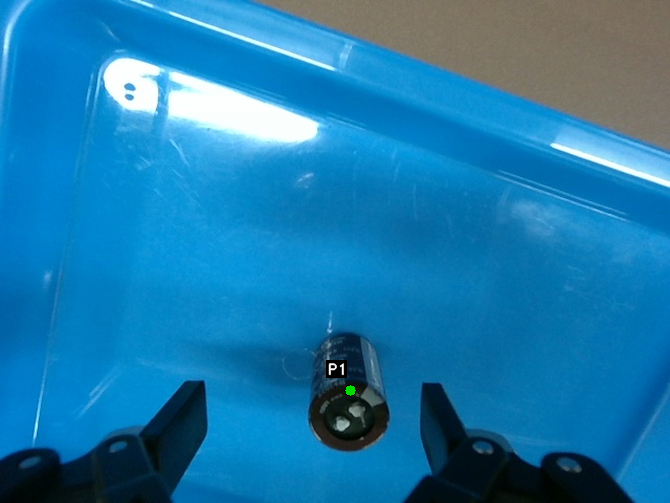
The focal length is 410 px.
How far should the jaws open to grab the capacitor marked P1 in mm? 28
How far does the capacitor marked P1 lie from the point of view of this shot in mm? 148
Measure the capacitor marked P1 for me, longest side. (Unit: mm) 49
